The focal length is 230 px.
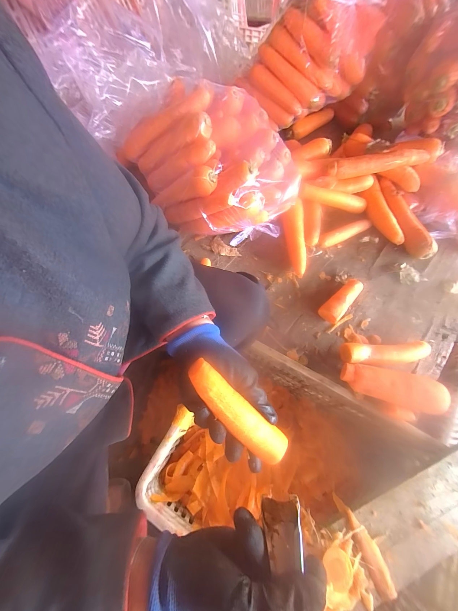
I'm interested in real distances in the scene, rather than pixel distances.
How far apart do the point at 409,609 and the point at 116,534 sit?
529 mm

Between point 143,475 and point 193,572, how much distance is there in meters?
0.245

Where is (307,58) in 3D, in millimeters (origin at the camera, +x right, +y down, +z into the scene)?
(196, -613, 568)

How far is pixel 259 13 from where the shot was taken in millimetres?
1044

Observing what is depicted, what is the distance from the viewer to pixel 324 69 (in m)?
0.569

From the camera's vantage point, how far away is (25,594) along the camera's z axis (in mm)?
189

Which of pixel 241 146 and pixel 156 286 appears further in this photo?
pixel 241 146

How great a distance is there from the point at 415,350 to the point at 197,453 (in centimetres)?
48.8

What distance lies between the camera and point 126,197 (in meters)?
0.256

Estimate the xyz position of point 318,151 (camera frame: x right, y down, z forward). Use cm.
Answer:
(23.8, -41.1, 61.2)

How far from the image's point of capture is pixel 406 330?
19.72 inches

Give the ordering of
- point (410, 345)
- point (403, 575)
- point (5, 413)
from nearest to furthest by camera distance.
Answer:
point (5, 413) → point (403, 575) → point (410, 345)

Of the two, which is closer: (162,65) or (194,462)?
(194,462)

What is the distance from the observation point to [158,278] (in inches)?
11.73

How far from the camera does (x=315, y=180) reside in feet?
1.919

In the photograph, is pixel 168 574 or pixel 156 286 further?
pixel 156 286

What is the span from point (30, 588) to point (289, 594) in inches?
8.46

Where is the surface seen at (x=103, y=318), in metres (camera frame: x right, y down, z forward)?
(-0.116, 0.012, 0.212)

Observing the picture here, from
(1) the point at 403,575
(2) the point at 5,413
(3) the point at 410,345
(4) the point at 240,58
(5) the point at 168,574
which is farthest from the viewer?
(4) the point at 240,58

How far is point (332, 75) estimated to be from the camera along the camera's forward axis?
579mm

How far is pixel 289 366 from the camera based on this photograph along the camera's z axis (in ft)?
1.586

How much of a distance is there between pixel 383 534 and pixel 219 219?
1.996 feet

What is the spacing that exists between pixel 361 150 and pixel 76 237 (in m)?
0.699
